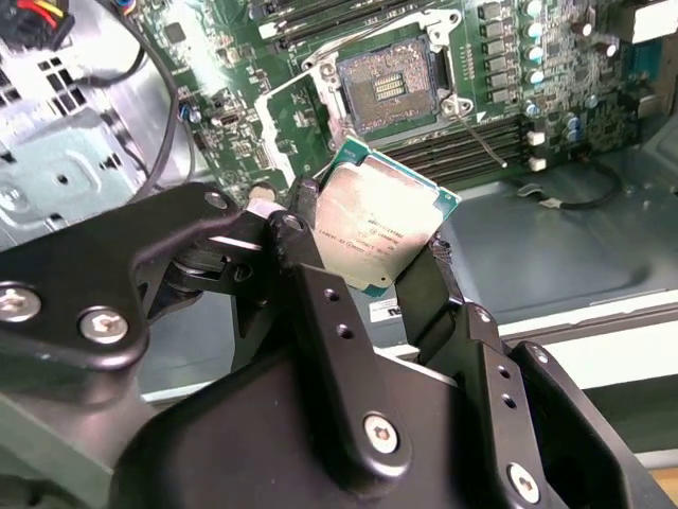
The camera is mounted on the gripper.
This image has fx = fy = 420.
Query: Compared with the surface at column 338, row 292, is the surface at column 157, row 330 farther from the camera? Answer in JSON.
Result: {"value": true}
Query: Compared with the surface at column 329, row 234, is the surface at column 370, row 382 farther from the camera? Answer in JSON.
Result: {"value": false}
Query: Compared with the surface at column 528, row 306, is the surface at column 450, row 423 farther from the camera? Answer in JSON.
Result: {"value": false}
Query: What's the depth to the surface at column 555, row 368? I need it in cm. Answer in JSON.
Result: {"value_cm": 10.9}
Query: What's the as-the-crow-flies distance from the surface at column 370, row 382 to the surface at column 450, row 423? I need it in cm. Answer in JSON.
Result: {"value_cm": 2.3}
